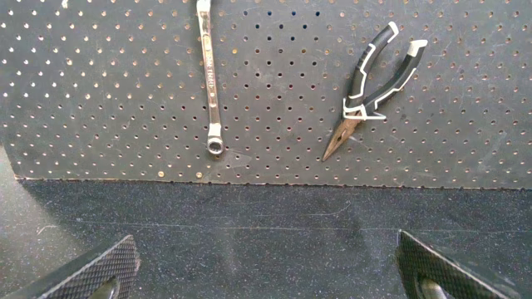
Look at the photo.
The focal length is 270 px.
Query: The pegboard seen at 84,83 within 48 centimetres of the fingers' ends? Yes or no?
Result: Yes
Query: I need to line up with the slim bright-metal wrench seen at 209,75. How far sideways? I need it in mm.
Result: 72 millimetres to the left
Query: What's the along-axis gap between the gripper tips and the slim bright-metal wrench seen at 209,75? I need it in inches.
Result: 9.2 inches
